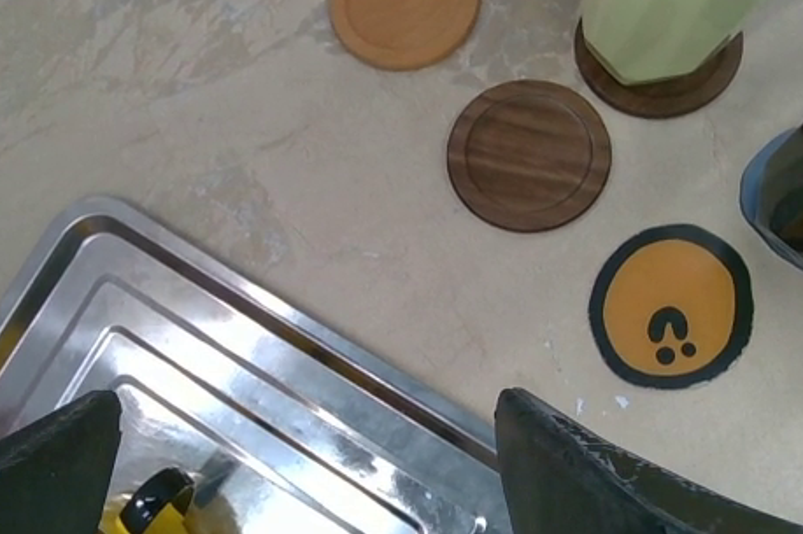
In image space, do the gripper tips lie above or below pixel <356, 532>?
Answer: Above
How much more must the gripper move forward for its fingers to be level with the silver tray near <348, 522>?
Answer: About 7.5 centimeters
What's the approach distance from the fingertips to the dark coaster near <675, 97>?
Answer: About 25.0 centimeters
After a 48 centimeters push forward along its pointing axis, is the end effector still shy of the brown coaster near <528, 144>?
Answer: No
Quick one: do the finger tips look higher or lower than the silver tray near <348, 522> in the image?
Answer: Higher
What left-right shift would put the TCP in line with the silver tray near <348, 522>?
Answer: Right by 1.1 centimeters
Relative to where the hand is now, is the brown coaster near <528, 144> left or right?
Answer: Right
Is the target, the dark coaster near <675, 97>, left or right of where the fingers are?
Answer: Right
